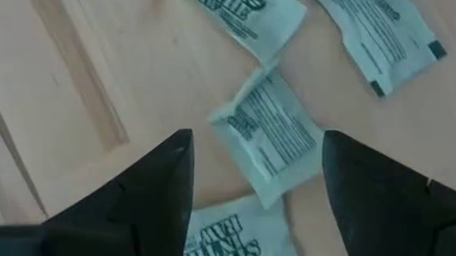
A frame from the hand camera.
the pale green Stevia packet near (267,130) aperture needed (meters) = 0.033
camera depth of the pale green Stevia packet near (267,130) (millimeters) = 146
